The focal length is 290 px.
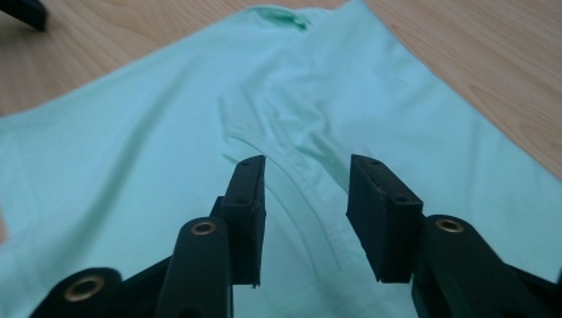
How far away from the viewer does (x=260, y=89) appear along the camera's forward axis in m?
0.20

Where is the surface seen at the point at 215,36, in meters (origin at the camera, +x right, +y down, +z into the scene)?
(-0.050, -0.095, 0.222)

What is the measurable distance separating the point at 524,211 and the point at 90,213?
23.4cm

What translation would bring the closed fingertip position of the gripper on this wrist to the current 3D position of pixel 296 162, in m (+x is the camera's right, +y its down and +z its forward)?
(0.000, -0.005, 0.056)

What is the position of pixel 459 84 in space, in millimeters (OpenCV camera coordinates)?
(122, -51, 196)

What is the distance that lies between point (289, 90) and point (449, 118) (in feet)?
0.34

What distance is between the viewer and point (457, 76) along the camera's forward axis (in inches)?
7.83

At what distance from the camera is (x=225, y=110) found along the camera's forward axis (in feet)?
0.62

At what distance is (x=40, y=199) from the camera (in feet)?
0.53

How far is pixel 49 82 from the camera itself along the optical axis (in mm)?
204

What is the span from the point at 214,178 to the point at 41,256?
0.313 feet

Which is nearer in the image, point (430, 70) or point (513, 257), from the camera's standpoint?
point (513, 257)

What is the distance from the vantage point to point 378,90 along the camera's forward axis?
0.19m

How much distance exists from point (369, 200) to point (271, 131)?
0.10 metres

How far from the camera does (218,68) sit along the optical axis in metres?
0.21

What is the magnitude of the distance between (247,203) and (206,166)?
10.3cm

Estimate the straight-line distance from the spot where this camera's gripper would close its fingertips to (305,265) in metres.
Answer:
0.06

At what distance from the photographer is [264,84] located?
0.20 m

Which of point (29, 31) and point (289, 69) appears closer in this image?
point (289, 69)

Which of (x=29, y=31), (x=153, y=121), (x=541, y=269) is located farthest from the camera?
(x=29, y=31)

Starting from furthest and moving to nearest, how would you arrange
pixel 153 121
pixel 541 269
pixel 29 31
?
pixel 29 31 → pixel 153 121 → pixel 541 269

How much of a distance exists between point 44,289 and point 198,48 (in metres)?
0.17

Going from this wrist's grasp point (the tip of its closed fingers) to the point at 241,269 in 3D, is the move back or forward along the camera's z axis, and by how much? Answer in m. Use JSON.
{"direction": "back", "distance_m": 0.037}

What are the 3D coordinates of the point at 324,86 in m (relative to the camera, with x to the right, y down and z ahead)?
(0.029, -0.049, 0.194)

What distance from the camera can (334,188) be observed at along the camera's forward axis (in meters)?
0.16

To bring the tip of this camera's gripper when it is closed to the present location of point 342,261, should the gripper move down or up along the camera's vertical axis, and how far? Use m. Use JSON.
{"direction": "down", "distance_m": 0.044}

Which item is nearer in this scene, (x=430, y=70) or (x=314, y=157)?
(x=314, y=157)
